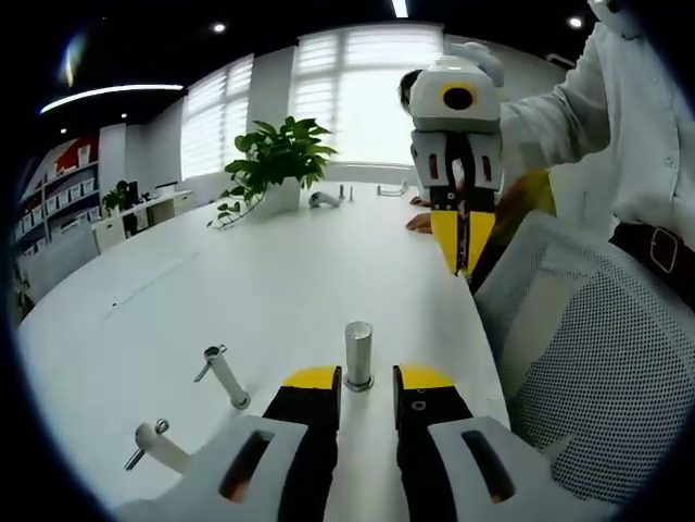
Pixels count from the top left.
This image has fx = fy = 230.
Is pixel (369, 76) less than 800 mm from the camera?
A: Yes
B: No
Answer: B
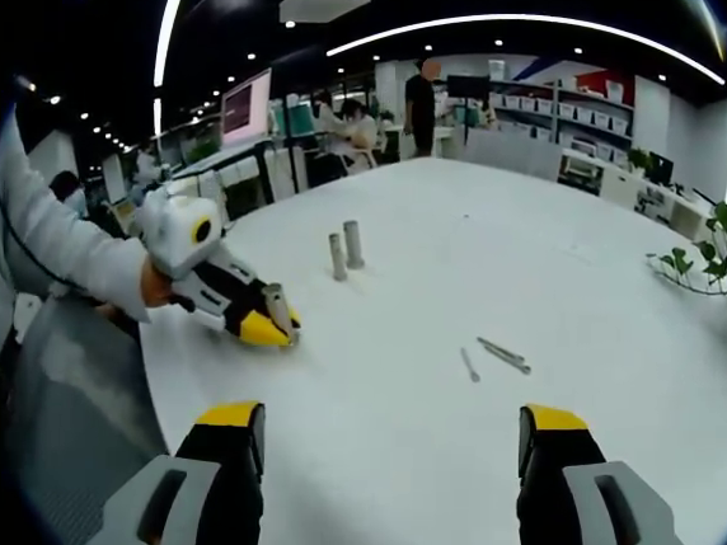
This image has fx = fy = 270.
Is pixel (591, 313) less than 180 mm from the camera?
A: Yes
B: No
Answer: B
